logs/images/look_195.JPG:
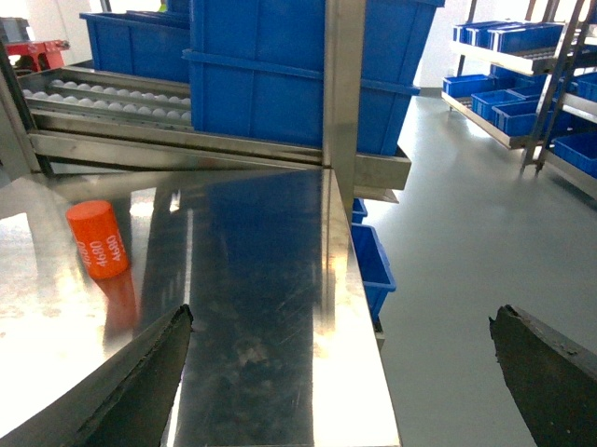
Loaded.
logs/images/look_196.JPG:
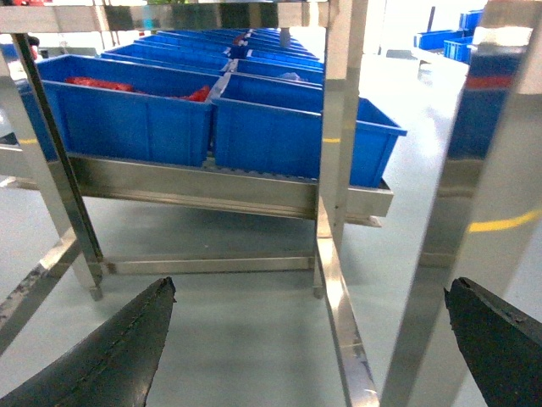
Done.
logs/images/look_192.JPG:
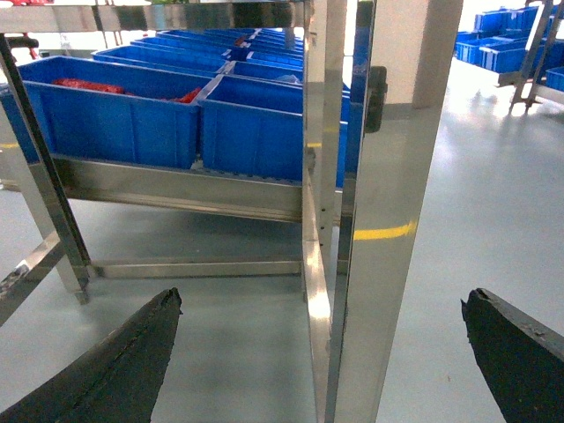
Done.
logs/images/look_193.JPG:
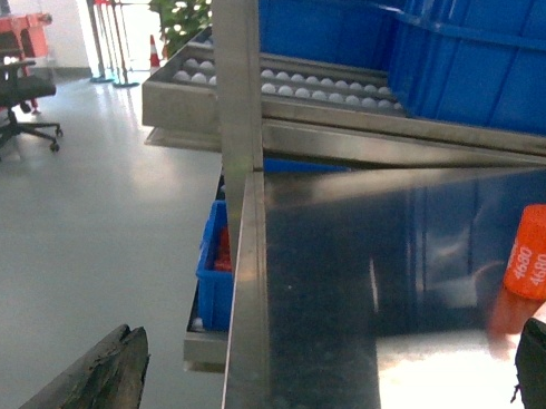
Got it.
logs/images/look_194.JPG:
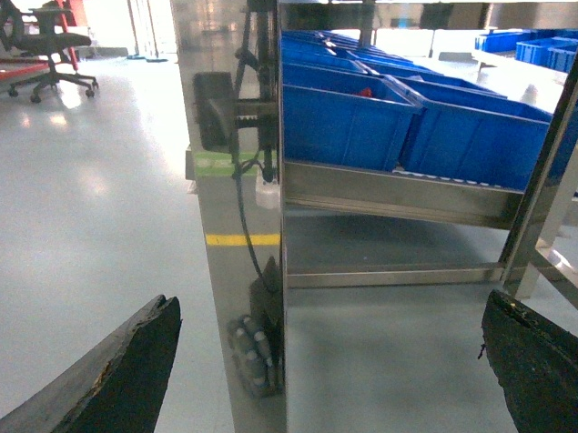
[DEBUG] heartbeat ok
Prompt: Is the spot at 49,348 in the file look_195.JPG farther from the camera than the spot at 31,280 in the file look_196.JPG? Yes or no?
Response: No

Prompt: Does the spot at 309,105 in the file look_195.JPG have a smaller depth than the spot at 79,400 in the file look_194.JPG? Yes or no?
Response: No

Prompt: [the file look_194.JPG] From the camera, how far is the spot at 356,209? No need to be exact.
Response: 87 cm

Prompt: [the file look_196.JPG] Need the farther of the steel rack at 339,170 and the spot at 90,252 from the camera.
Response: The spot at 90,252

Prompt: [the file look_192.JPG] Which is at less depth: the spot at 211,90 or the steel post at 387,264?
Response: The steel post at 387,264

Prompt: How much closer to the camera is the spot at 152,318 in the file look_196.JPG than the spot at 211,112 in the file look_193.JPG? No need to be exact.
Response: 65 cm

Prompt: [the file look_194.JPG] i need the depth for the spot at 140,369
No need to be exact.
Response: 8 cm

